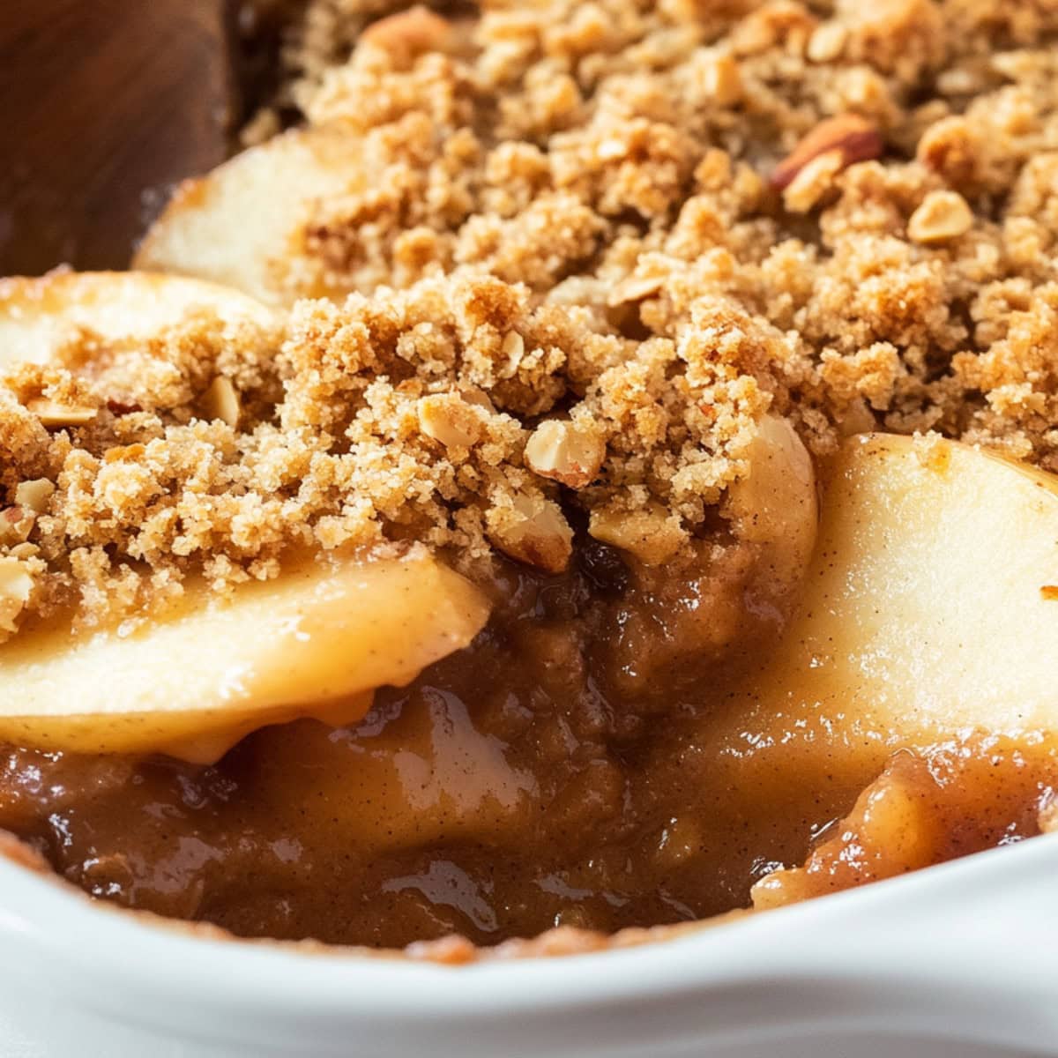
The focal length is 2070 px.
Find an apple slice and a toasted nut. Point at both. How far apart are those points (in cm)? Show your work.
Apple slice: pixel (253, 212), depth: about 34.3 cm
Toasted nut: pixel (830, 139), depth: about 34.0 cm
Gap in the image plane: about 9.6 cm
Depth gap = 34.3 - 34.0 = 0.3 cm
Straight-line distance = sqrt(gap in the image plane^2 + depth gap^2) = sqrt(9.6^2 + 0.3^2) = 9.6 cm
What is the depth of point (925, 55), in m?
0.361
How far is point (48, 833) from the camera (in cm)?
27.3
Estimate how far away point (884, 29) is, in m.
0.357
